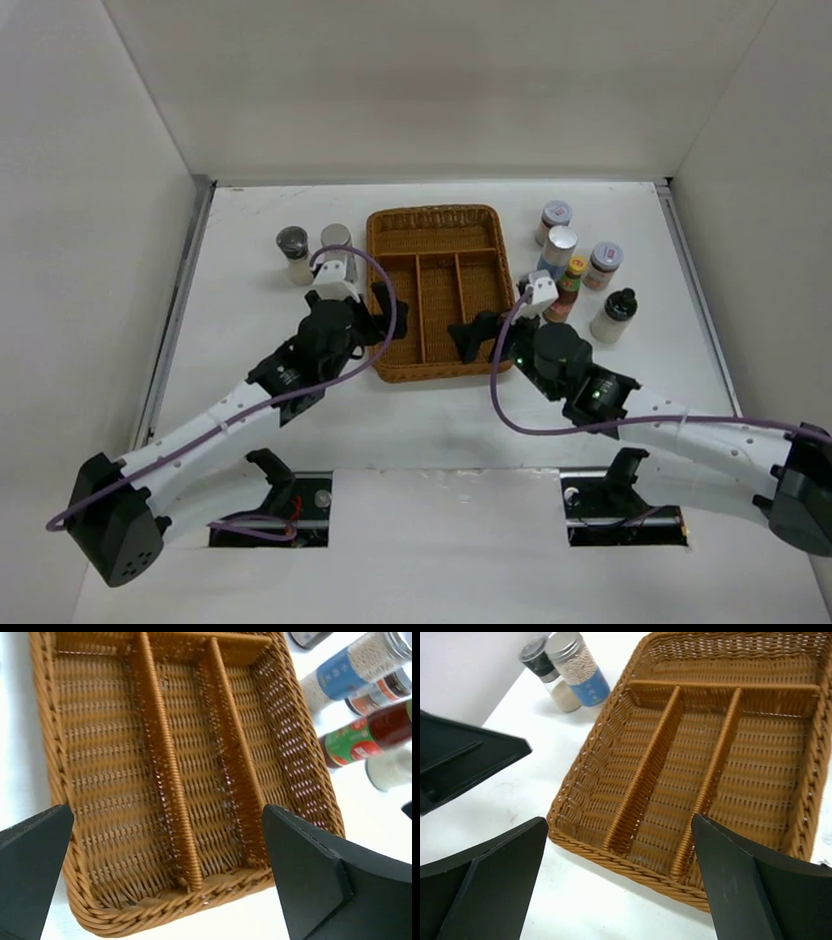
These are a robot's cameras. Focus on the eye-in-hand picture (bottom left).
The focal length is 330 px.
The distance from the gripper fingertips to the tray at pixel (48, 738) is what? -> 6 inches
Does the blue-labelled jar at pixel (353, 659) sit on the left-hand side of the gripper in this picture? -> No
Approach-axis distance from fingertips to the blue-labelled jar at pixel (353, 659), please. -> 11 inches
